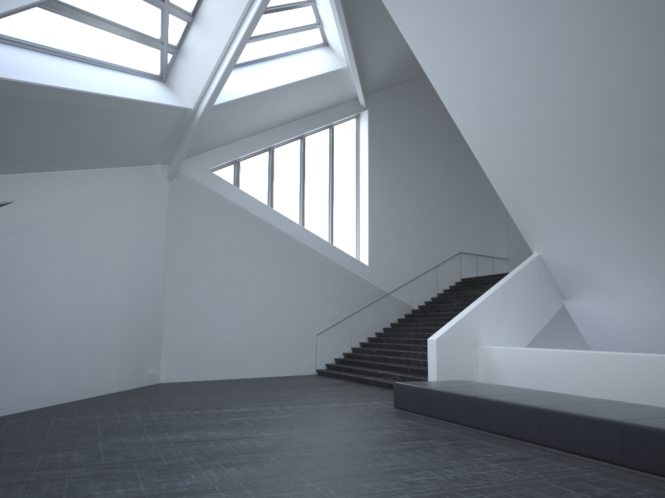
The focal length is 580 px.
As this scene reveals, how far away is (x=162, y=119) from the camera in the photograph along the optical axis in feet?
44.5

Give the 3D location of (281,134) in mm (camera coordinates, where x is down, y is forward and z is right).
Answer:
(-3734, 18763, -1661)

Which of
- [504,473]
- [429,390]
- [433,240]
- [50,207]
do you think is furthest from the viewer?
[433,240]

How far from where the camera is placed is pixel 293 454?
6.81m

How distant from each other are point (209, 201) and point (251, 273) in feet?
8.24

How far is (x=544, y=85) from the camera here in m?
11.0

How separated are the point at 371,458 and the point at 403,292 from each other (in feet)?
49.9

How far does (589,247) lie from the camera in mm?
14635

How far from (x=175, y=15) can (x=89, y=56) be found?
2.32 m

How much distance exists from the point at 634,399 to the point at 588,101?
535 centimetres

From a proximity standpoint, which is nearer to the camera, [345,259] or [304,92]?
[304,92]

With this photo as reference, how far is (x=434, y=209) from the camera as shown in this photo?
76.2ft

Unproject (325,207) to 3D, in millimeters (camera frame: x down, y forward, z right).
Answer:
(-1485, 20413, -265)

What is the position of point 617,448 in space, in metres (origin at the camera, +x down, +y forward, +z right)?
(2.01, 5.79, 2.86)

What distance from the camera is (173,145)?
1536 cm

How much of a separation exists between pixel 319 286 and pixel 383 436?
11.2 meters

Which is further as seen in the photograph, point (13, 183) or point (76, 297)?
point (76, 297)

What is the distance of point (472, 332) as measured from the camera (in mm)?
13769

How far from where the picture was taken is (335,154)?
2099cm

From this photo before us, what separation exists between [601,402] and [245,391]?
27.6 ft

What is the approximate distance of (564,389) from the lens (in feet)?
37.2

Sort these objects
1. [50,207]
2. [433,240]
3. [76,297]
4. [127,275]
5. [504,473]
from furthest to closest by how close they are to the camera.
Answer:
[433,240]
[127,275]
[76,297]
[50,207]
[504,473]

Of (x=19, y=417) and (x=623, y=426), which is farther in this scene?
(x=19, y=417)
